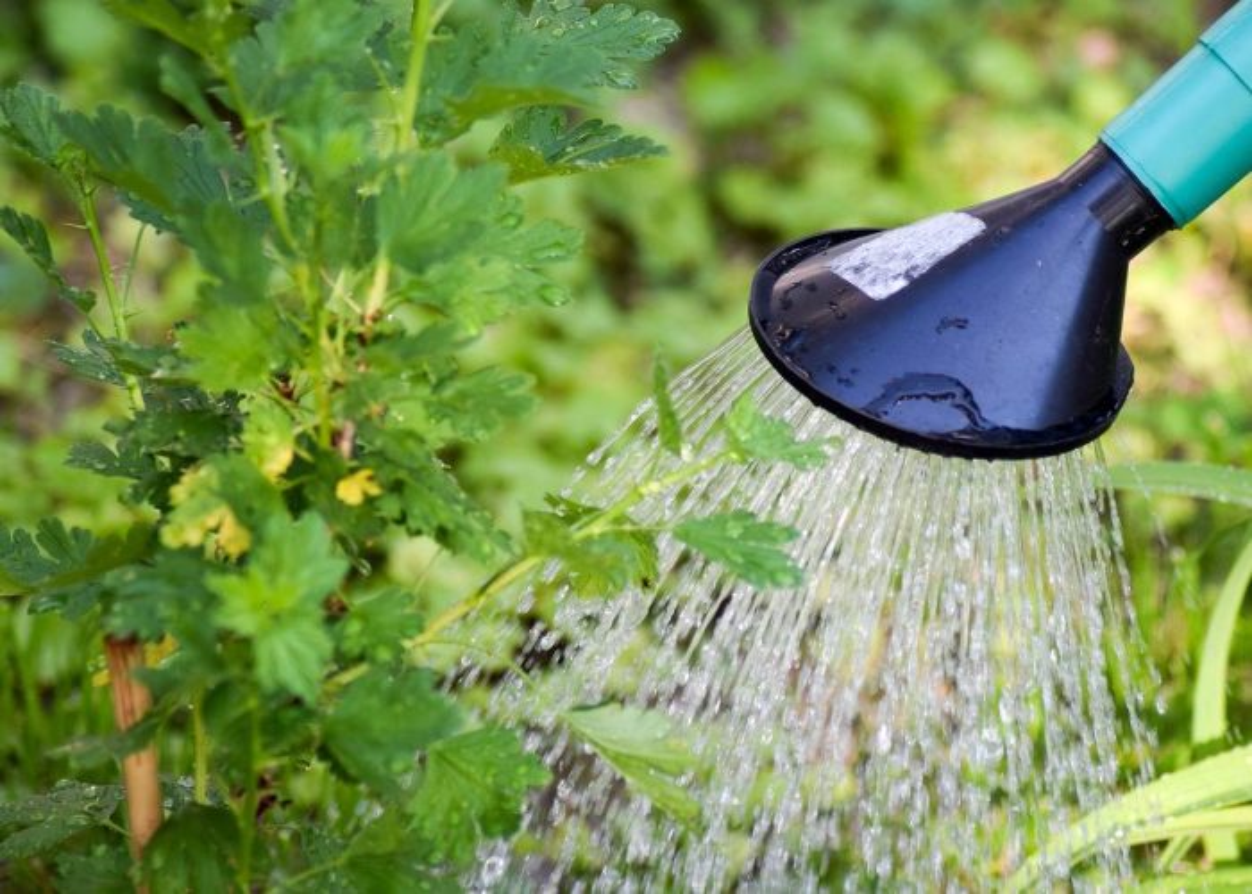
(1) How long is the wet leaf seen at 564,145 at its longest point? Answer in millimetres.
Solution: 51 mm
(2) Compare the depth of the wet leaf seen at 564,145 and the serrated leaf seen at 285,603. Which is farther?
Solution: the wet leaf
(3) Width of the plant stem seen at 580,533 please. Answer in millimetres.
Solution: 3 mm
